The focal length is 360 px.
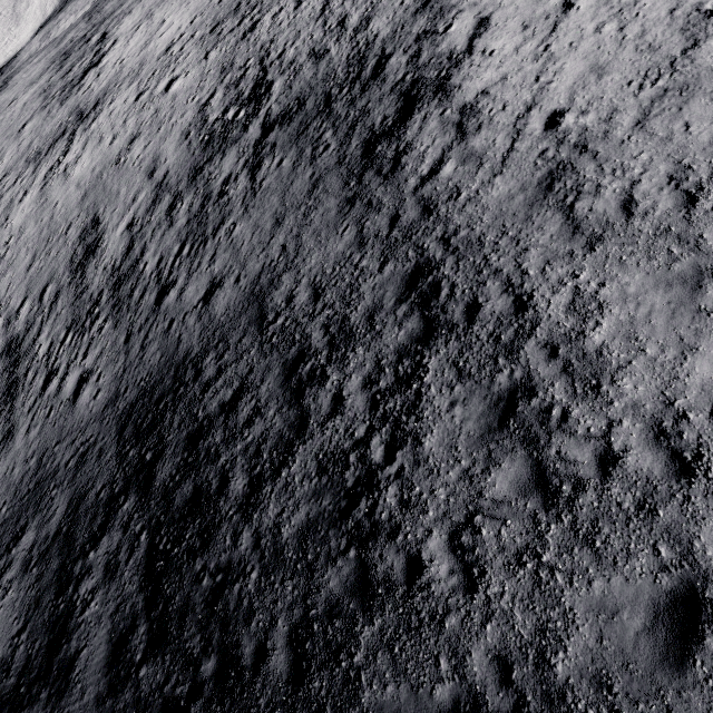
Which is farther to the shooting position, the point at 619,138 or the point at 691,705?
the point at 619,138

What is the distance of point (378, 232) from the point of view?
11.0 m

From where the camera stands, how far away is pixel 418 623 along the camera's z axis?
6.72m

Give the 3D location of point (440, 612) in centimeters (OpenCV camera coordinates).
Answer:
(157, 476, 664)

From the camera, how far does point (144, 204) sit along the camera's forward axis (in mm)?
18375

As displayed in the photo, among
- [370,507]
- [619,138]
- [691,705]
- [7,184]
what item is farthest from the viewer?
[7,184]

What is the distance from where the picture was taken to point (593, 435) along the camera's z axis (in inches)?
263

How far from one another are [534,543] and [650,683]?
7.05ft

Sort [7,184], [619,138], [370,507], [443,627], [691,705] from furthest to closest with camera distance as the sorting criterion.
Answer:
[7,184]
[619,138]
[370,507]
[443,627]
[691,705]

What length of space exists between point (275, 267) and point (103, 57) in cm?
3533

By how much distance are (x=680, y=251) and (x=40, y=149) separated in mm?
39174

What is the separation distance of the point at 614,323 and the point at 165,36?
3667cm

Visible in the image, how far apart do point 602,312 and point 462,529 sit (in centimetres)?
531

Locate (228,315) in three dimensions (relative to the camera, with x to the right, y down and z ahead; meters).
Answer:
(-4.52, -1.44, 12.64)

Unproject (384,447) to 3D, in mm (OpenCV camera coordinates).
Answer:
(665, 2125, 8344)

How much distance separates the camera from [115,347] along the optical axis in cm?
1544

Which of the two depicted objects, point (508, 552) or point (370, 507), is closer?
point (508, 552)

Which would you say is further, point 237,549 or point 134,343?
point 134,343

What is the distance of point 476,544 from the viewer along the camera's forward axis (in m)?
6.81

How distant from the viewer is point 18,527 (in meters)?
14.6

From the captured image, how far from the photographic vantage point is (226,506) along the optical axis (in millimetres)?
9844

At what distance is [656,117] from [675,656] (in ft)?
37.0

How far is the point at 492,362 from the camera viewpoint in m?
8.00
